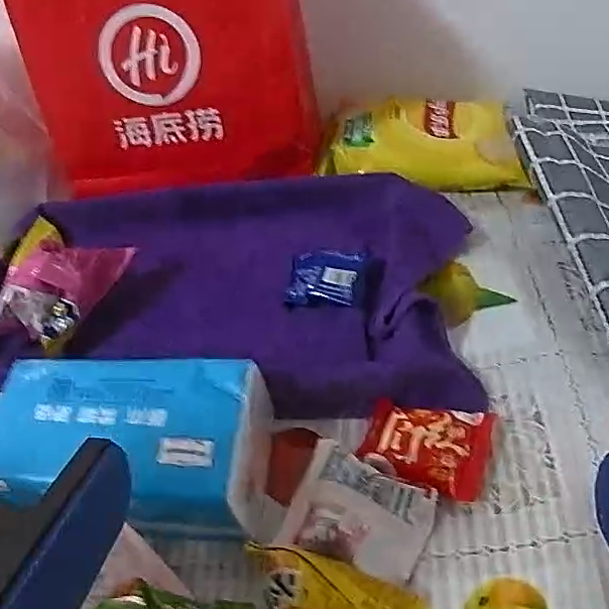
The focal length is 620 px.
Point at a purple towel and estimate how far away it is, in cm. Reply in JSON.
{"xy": [200, 290], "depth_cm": 44.8}
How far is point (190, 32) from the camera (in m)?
0.421
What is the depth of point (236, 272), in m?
0.460
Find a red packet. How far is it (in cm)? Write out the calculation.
Pixel: (424, 446)
Edges: (366, 434), (487, 460)
Apparent span = sqrt((487 - 366)**2 + (460 - 434)**2) = 124 px
True span ~ 6.5 cm
Distance = focal length * true span / apparent span = 620 * 6.5 / 124 = 32.5 cm
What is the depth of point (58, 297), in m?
0.395
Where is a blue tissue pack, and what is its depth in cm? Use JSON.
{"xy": [189, 422], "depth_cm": 28.5}
